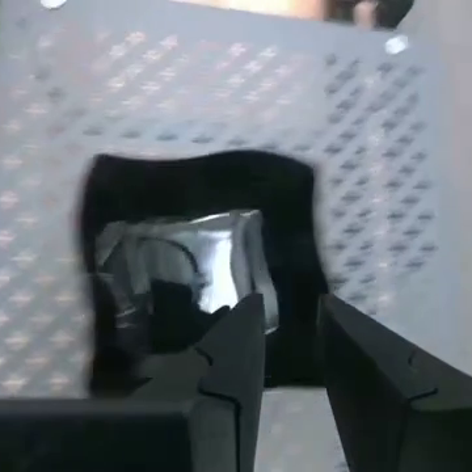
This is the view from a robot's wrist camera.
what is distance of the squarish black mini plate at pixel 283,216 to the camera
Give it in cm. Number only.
18.5

